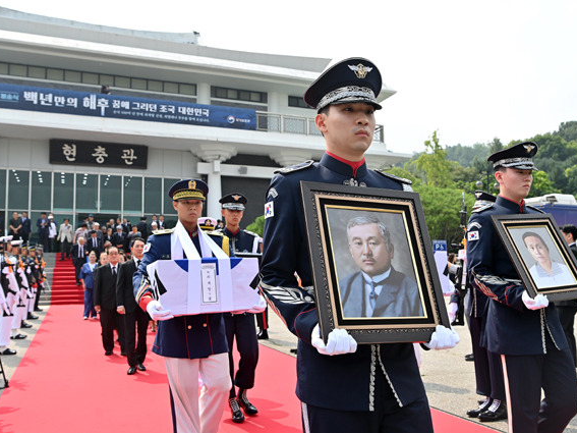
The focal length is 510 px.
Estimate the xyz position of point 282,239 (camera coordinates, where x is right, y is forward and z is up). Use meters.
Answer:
(-0.03, 2.17, -0.10)

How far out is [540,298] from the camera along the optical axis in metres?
3.31

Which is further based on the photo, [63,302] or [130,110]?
[130,110]

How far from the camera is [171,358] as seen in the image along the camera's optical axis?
402cm

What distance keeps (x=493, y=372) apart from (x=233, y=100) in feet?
87.8

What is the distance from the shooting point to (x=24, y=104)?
22.9 meters

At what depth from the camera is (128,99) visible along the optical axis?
24.4 m

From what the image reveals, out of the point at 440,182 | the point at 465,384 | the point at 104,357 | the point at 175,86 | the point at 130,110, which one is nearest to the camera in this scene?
the point at 465,384

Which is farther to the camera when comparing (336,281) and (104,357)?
(104,357)

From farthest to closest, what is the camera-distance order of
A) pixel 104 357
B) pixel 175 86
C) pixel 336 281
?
pixel 175 86 → pixel 104 357 → pixel 336 281

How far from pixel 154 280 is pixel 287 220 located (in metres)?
1.86

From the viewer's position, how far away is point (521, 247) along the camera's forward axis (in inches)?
141

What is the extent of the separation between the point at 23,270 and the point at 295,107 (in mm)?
21193

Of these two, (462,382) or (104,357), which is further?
(104,357)

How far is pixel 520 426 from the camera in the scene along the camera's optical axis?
11.2 ft

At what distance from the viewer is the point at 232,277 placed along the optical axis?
13.2ft

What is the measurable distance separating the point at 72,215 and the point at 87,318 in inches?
489

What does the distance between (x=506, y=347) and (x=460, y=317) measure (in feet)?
29.0

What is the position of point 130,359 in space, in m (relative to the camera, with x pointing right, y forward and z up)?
(-2.43, 7.80, -2.19)

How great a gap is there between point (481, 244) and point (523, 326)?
25.3 inches

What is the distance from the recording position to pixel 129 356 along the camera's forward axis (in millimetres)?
7792

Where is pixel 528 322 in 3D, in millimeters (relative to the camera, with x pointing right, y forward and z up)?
(1670, 3545, -736)

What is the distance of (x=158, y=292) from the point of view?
12.2 ft
